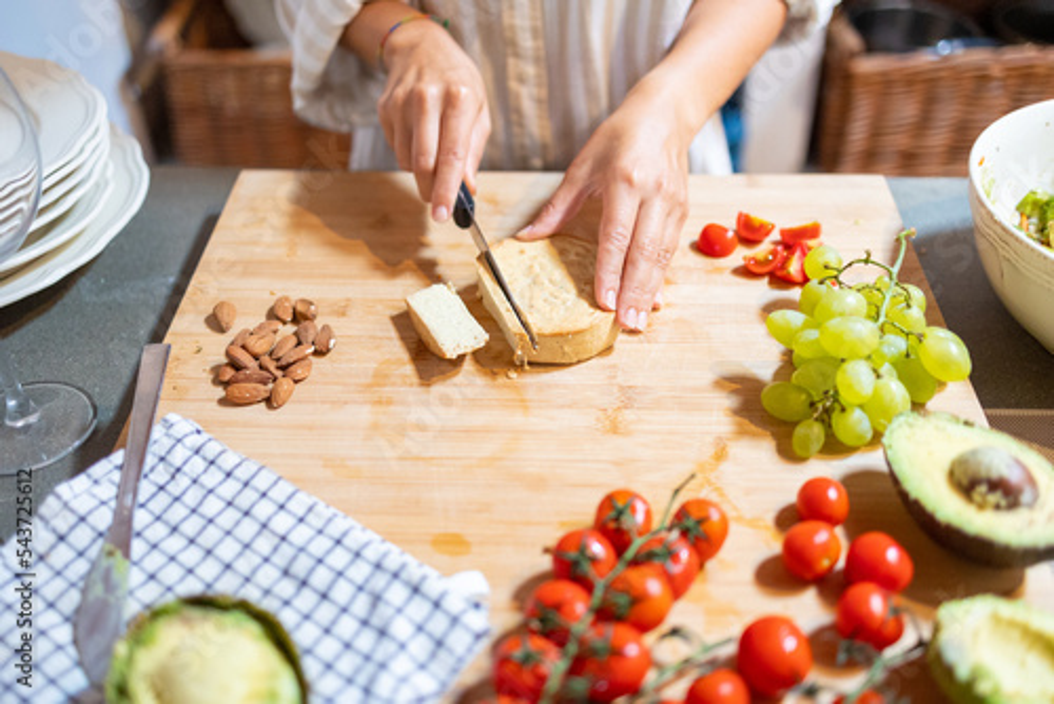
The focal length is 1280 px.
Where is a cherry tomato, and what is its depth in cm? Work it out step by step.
Position in the image: (772, 656)
Edges: (768, 696), (778, 616)
Size in pixels = √((778 - 768)² + (696 - 616)²) = 81 px
True size ≈ 3.3 cm
Distance = focal length × true size / size in pixels = 1280 × 3.3 / 81 = 52.1 cm
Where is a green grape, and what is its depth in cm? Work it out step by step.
Position in the image: (850, 338)
Edges: (821, 336), (880, 338)
Size in pixels = √((880 - 821)² + (338 - 336)²) = 59 px
True size ≈ 2.8 cm
Distance = focal length × true size / size in pixels = 1280 × 2.8 / 59 = 60.7 cm
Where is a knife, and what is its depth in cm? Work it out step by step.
Position in the image: (116, 542)
Edges: (91, 681), (159, 344)
Size in pixels = √((159 - 91)² + (681 - 344)²) = 344 px
True size ≈ 14.9 cm
Distance = focal length × true size / size in pixels = 1280 × 14.9 / 344 = 55.4 cm
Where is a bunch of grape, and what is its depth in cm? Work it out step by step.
Position in the image: (856, 353)
Edges: (791, 443), (913, 230)
Size in pixels = √((913 - 791)² + (443 - 230)²) = 245 px
True size ≈ 12.1 cm
Distance = focal length × true size / size in pixels = 1280 × 12.1 / 245 = 63.2 cm
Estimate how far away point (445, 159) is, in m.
0.71
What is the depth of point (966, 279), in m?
0.75
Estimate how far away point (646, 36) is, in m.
0.80
